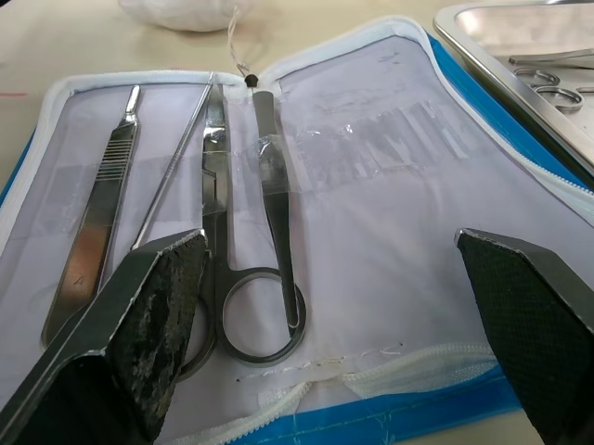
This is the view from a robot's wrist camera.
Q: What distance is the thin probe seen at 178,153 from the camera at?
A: 13.0 centimeters
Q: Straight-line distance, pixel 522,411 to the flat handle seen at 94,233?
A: 11.8 centimeters
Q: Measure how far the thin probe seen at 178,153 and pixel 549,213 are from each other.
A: 11.9 centimeters
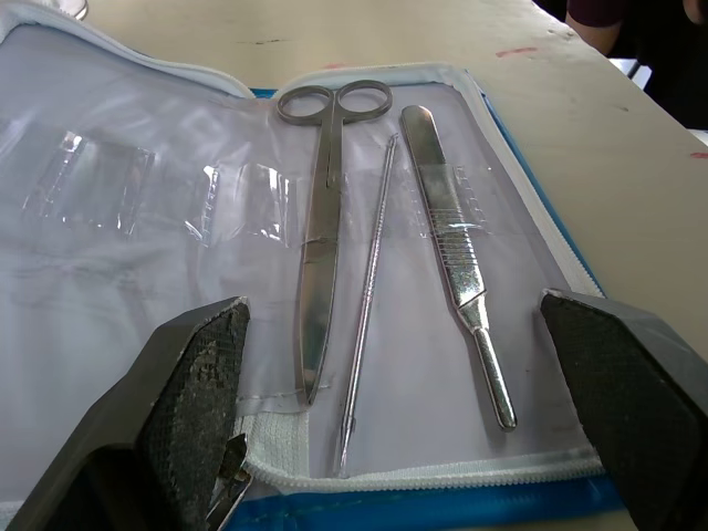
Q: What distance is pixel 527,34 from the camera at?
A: 21.6 centimeters
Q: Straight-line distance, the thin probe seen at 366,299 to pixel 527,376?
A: 3.9 centimeters
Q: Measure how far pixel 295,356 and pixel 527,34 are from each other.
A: 20.6 centimeters
